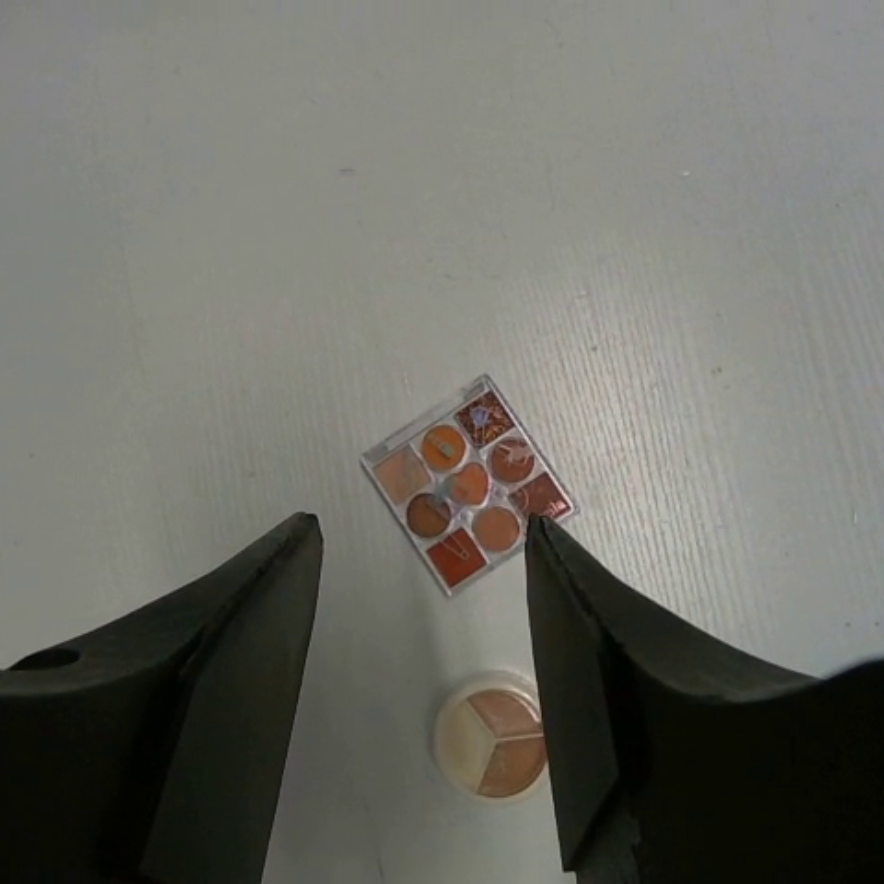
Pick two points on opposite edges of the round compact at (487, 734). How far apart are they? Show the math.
Real size ≈ 4.6 cm
Endpoints: (480, 679), (497, 801)
Size in the image = √((497 - 480)² + (801 - 679)²) = 123 px
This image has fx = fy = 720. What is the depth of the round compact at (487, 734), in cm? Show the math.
Depth = focal length · real size / size in the image = 720 · 4.6 / 123 = 26.9 cm
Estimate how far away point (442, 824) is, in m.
0.293
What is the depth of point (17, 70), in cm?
34.5
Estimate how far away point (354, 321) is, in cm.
32.0
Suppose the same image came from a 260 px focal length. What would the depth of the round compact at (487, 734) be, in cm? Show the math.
Depth = focal length · real size / size in the image = 260 · 4.6 / 123 = 9.7 cm
